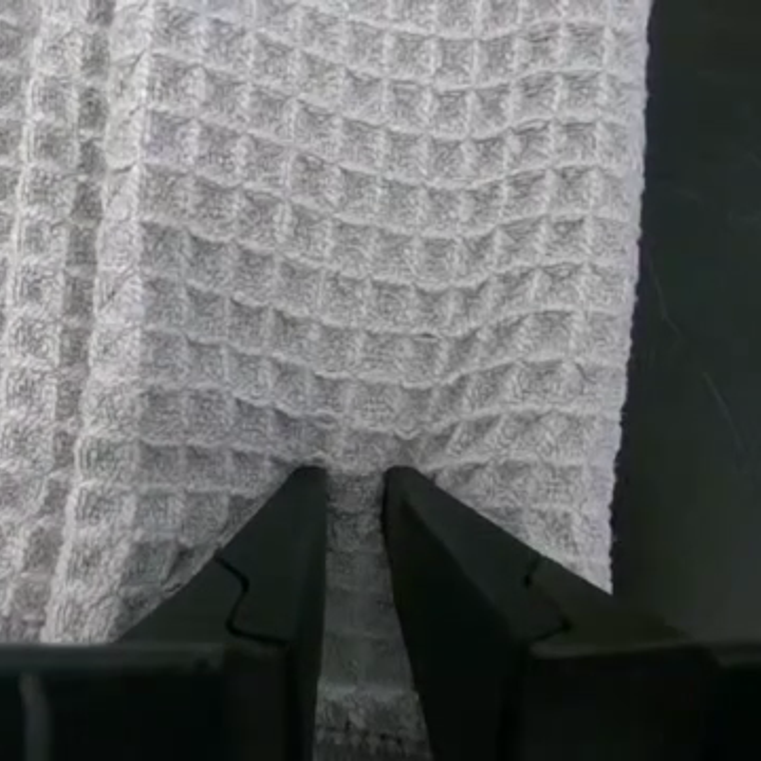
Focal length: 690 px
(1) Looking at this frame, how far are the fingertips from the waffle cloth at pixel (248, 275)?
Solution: My estimate: 4.1 cm.
